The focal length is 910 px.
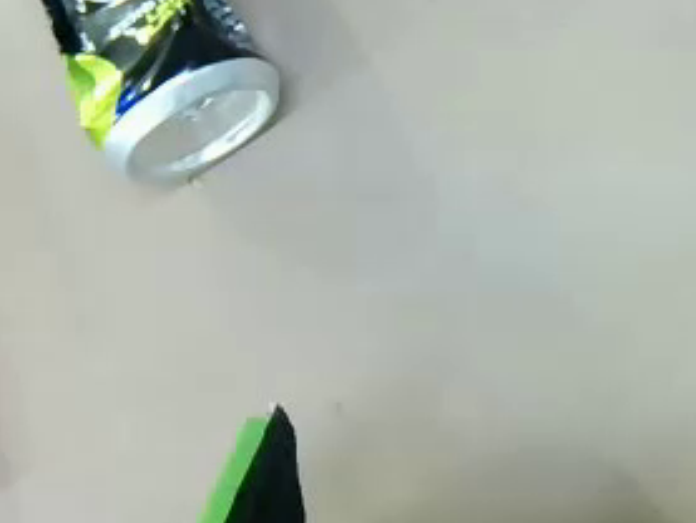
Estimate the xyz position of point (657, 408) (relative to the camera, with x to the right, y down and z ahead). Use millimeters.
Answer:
(80, 39, 226)

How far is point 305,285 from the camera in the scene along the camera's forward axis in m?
0.256

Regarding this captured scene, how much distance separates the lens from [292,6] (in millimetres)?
262

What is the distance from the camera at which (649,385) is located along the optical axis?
227mm

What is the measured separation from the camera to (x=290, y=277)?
0.257 m

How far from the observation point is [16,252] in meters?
0.287

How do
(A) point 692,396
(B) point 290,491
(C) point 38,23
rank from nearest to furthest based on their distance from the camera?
(B) point 290,491 → (A) point 692,396 → (C) point 38,23

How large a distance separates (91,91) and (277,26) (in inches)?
2.46

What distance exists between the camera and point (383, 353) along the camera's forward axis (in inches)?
9.78

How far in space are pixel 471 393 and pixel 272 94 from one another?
3.83 inches

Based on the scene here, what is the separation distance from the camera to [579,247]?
0.234 metres

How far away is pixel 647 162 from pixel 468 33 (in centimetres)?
6.1

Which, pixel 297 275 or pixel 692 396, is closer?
pixel 692 396

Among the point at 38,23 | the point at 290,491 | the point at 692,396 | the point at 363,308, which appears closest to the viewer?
the point at 290,491

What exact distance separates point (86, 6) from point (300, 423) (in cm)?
12.9

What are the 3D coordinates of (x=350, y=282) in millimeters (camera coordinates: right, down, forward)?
(1, 6, 252)

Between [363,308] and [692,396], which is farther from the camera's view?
[363,308]

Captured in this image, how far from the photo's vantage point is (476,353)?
0.241 meters

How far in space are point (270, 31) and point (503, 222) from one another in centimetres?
9.0

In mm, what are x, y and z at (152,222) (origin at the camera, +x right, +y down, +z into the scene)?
(-60, -11, 272)

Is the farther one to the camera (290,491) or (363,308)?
(363,308)

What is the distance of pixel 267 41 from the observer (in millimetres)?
264
